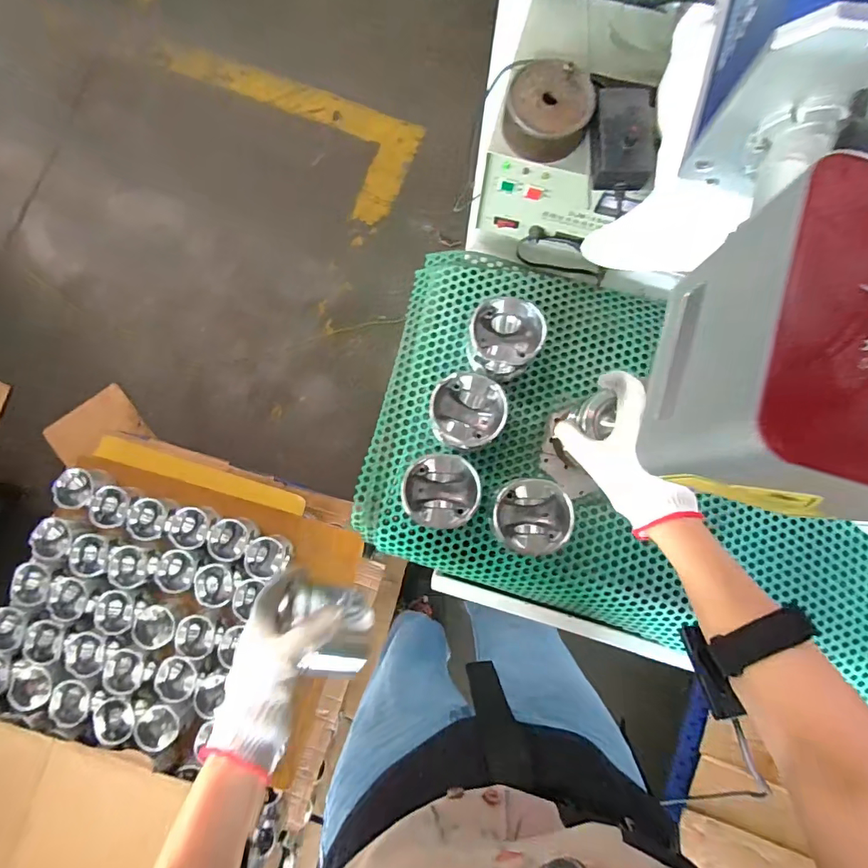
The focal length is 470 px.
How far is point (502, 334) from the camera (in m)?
0.50
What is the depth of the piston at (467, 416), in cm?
51.4
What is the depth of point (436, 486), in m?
0.47
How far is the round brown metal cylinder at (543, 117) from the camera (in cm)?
44.7
